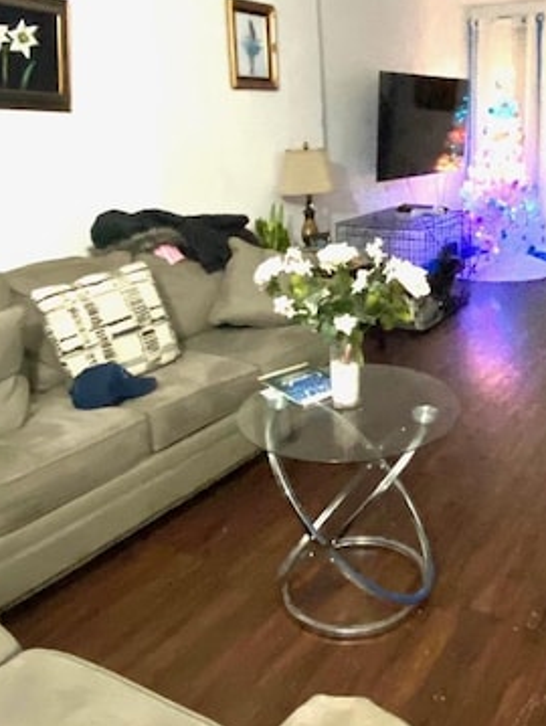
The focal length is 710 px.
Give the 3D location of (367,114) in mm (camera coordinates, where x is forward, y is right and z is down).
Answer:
(5160, 720, -1899)

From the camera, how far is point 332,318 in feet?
7.00

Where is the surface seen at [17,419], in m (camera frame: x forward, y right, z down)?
(2.53, -0.78, 0.15)

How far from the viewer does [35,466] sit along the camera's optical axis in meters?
2.29

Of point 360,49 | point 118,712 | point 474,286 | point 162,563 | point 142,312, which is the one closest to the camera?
point 118,712

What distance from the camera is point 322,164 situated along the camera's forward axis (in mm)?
4139

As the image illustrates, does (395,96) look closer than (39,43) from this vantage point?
No

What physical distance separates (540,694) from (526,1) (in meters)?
6.12

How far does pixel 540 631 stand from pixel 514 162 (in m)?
5.37

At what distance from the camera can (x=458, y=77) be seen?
616cm

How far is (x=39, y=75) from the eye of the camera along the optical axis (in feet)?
10.6

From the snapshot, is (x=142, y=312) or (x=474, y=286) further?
(x=474, y=286)

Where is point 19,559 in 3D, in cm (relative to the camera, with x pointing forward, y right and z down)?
(228, -67, 52)

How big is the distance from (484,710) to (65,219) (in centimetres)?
273

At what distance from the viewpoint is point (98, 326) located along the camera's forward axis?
9.53ft

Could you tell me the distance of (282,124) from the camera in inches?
170

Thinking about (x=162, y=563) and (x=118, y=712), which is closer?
(x=118, y=712)

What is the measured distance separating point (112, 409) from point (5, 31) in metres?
1.69

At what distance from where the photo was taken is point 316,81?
14.9 ft

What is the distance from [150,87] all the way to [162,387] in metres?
1.62

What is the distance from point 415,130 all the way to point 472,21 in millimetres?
1857

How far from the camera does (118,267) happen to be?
3.23 m

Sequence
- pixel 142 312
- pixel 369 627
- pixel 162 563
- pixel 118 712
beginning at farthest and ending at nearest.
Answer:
pixel 142 312 → pixel 162 563 → pixel 369 627 → pixel 118 712
